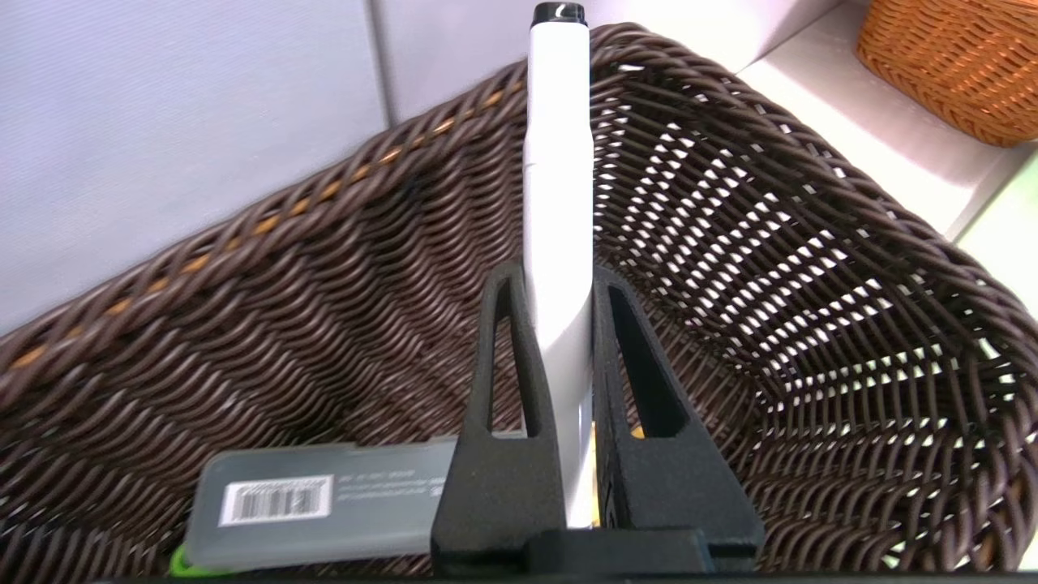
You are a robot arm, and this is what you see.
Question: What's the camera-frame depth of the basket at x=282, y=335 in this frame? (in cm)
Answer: 17.4 cm

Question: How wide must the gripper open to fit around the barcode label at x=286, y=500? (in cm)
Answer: 1.4 cm

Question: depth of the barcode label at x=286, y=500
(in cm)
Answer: 17.5 cm

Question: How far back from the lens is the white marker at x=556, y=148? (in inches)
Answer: 4.8 in

